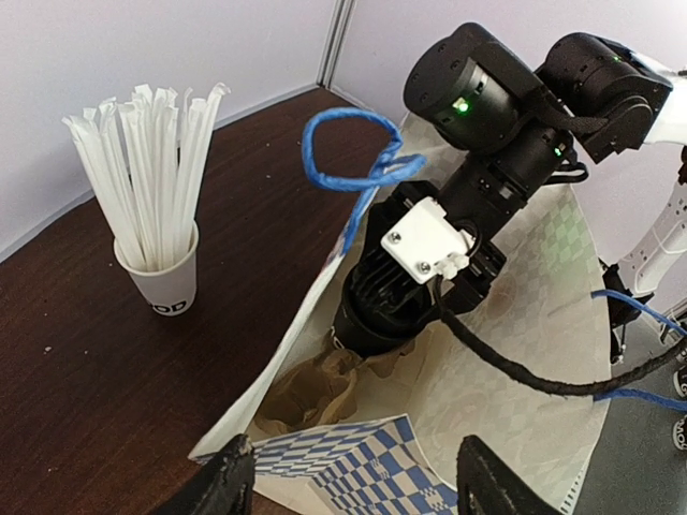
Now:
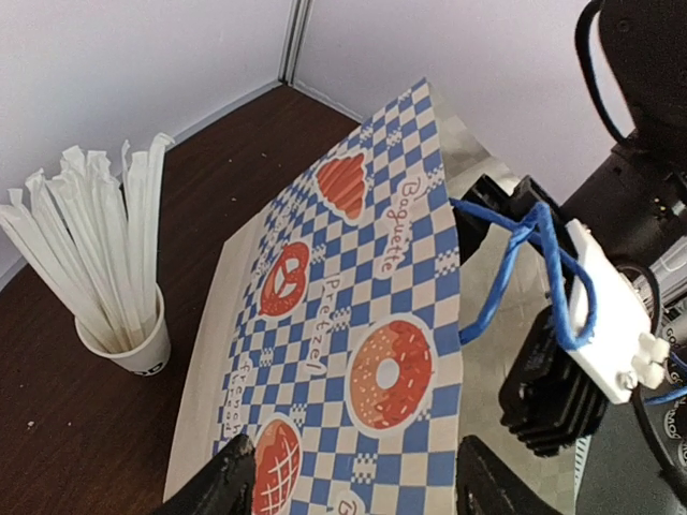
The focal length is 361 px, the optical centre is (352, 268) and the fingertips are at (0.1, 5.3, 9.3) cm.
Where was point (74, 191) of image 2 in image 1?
[140, 118]
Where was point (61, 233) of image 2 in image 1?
[120, 154]
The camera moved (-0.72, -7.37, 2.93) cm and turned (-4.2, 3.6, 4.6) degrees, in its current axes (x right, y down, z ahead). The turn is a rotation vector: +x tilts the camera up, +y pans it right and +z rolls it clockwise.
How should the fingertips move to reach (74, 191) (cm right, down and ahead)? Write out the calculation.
In image 1: (140, 118)
Lens distortion: too large to triangulate
Depth ≈ 19.7 cm
Right of the camera ≈ -19.4 cm
Down from the camera ≈ -5.4 cm
Offset = (right, down, depth) − fingertips = (-19.4, -5.4, 19.7) − (0.1, 5.3, 9.3) = (-19.5, -10.7, 10.4) cm
Would closing now pinch that exact spot? no
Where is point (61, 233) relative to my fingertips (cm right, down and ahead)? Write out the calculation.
In image 1: (120, 154)
Lens distortion: too large to triangulate
Depth ≈ 21.0 cm
Right of the camera ≈ -21.9 cm
Down from the camera ≈ -2.6 cm
Offset = (right, down, depth) − fingertips = (-21.9, -2.6, 21.0) − (0.1, 5.3, 9.3) = (-22.0, -7.9, 11.7) cm
Would closing now pinch that exact spot? no
